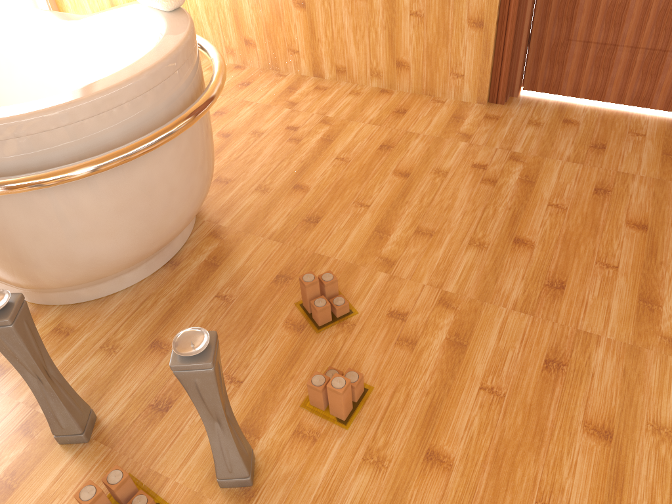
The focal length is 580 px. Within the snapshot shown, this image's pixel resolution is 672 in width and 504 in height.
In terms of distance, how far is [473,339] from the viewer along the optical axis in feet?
5.29

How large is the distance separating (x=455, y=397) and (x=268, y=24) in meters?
2.11

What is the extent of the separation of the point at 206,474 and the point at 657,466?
3.38ft

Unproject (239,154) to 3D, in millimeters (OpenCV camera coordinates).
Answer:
(-399, -404, 2414)

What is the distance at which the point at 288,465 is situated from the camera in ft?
4.50

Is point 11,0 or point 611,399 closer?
point 611,399

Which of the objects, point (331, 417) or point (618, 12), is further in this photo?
point (618, 12)

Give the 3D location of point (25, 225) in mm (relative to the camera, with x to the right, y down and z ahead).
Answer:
(-782, -67, 1468)

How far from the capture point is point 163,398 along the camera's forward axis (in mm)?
1535

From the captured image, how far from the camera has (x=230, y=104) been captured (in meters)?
2.75

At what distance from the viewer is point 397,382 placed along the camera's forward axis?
152 centimetres

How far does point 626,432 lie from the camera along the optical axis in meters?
1.38

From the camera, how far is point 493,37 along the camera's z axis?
239 cm

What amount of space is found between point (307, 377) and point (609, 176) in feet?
4.50

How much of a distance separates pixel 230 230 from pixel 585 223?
121 cm

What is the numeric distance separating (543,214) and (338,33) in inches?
52.4

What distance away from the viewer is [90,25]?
6.40 feet

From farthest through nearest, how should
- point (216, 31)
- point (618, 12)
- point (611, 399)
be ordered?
point (216, 31) → point (618, 12) → point (611, 399)

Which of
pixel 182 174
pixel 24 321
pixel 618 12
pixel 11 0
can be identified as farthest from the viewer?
pixel 11 0

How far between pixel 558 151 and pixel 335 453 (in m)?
1.52

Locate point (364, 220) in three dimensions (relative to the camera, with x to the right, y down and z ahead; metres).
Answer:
(0.10, -0.11, 2.04)

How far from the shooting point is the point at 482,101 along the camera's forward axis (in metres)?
2.59

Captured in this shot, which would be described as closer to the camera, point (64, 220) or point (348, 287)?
point (64, 220)
